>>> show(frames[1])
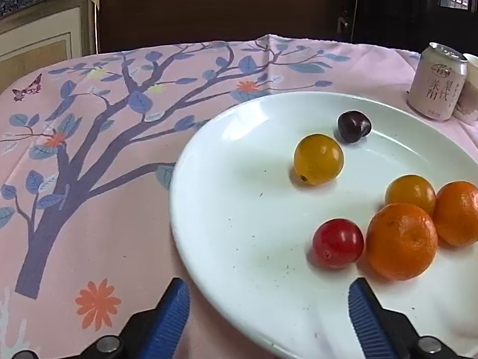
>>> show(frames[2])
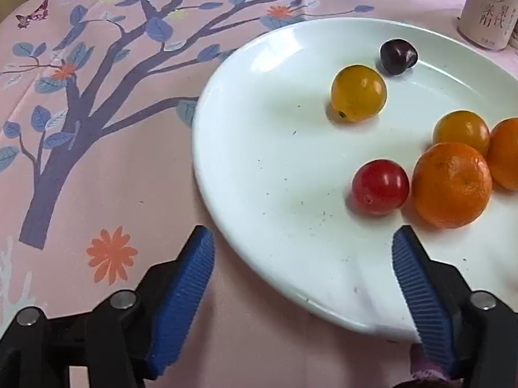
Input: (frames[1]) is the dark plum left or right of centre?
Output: Right
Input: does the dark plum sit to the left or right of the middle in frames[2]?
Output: Right
